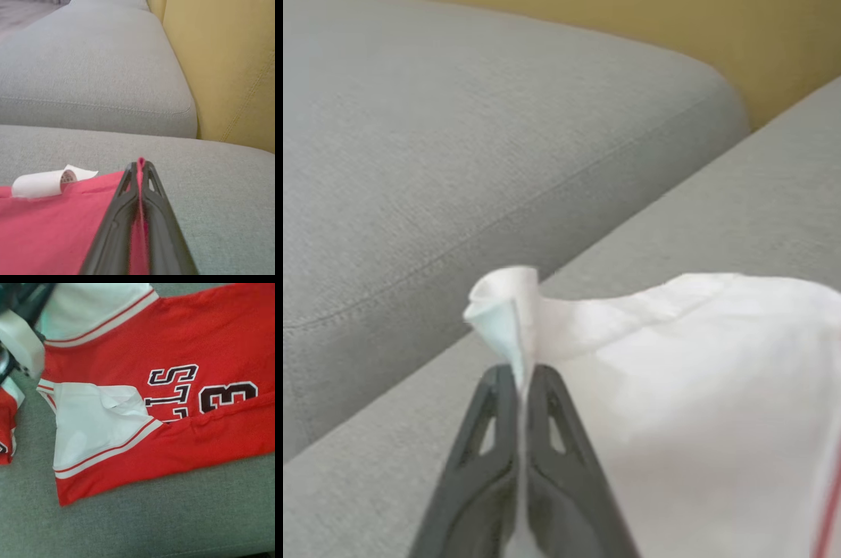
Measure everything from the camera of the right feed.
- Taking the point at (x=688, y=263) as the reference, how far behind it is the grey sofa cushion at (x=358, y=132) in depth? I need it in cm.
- ~18.4cm.
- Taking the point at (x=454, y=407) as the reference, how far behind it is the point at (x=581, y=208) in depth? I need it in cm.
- ~21.9cm.
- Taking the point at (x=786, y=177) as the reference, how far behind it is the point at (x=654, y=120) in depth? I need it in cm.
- ~16.4cm.
